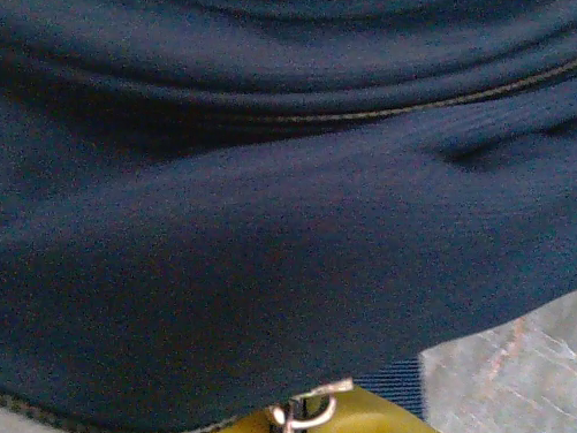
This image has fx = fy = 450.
Query: Tell me if the spot at pixel [242, 400] is nearer to the camera than 0.1 metres.
Result: Yes
Query: Which one is farther, camera-wise: the spot at pixel [571, 382] or the spot at pixel [179, 430]?
Result: The spot at pixel [571, 382]
Query: How far is the spot at pixel [464, 388] beyond the spot at pixel [262, 428] as seen from the camera?
Result: Approximately 0.059 metres
